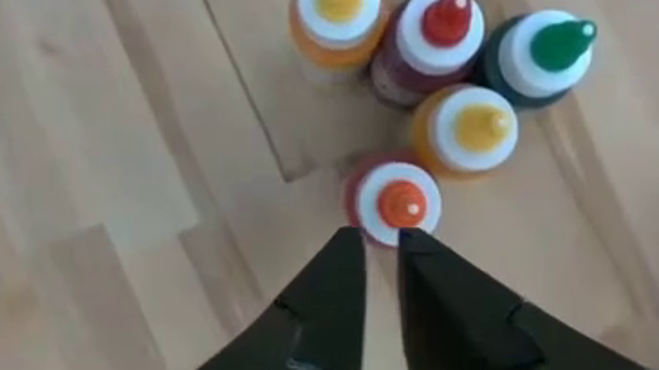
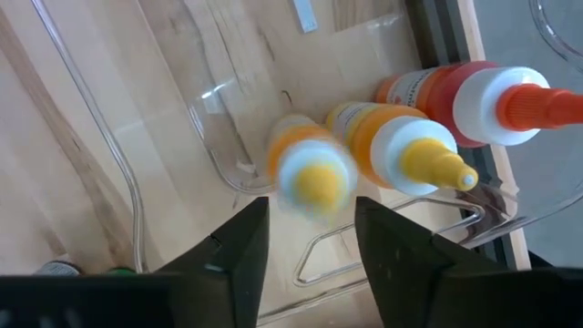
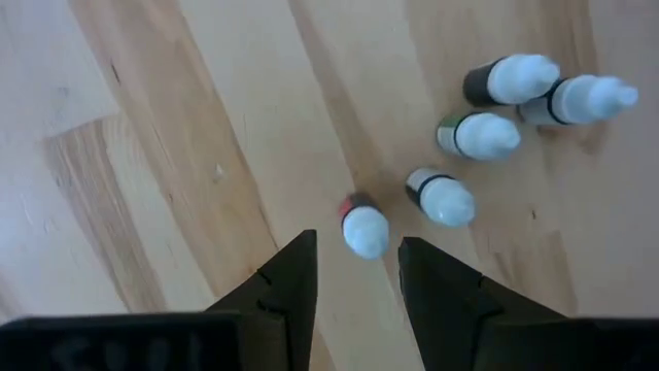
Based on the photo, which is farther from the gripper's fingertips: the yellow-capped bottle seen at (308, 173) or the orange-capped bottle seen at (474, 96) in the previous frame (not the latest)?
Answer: the orange-capped bottle
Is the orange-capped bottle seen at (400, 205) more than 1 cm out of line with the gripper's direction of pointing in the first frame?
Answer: yep
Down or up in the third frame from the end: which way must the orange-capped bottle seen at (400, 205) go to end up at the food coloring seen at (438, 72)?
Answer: up
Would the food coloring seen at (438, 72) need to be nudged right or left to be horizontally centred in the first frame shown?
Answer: left
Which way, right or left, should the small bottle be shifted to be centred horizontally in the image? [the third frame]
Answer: left
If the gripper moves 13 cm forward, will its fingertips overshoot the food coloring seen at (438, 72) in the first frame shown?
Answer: yep
